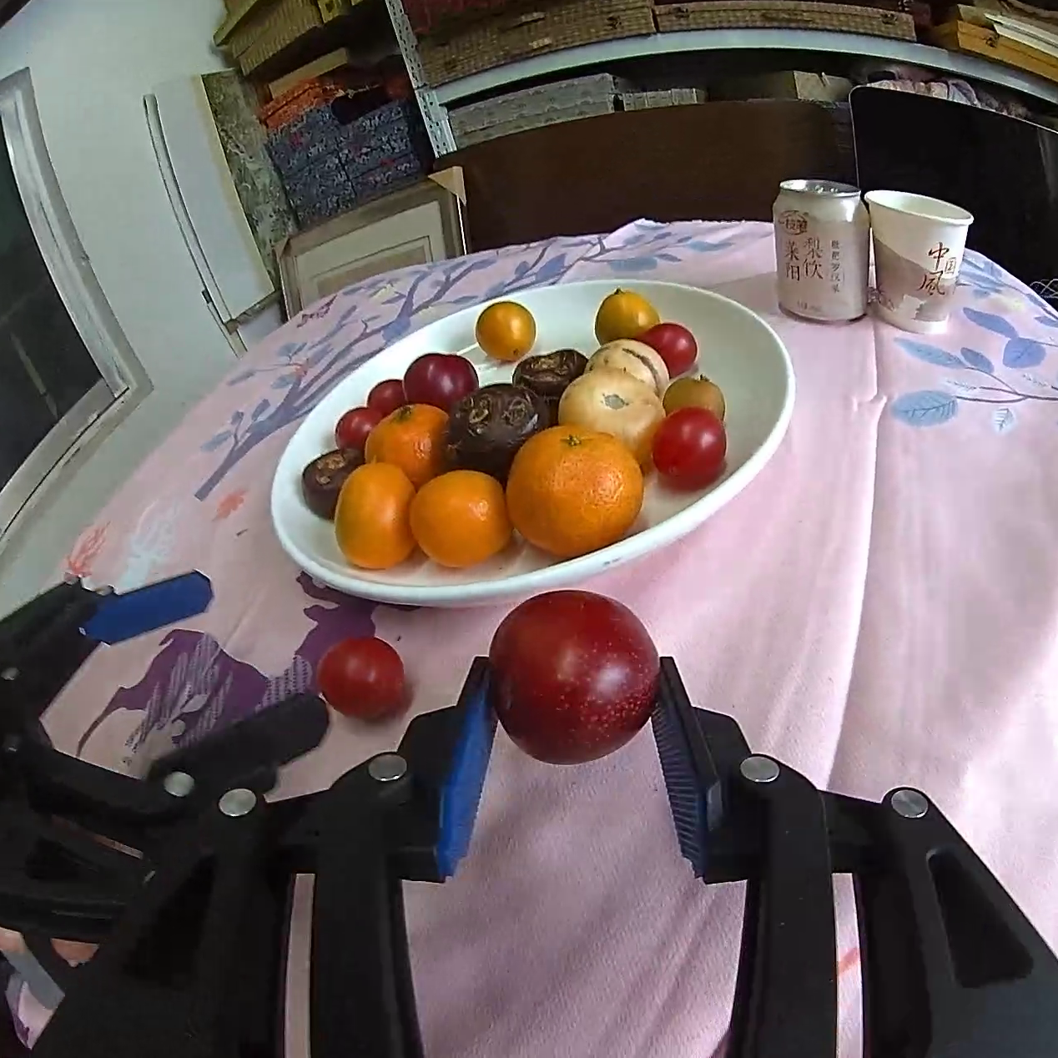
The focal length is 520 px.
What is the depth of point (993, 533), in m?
0.15
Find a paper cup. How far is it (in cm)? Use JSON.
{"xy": [917, 259], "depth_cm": 22.0}
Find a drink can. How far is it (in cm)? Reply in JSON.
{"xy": [821, 251], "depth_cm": 25.0}
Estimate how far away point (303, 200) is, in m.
1.15
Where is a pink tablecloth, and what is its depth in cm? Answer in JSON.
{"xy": [949, 608], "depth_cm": 13.9}
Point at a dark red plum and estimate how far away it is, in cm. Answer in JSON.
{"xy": [575, 677], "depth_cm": 10.3}
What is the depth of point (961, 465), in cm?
17.6
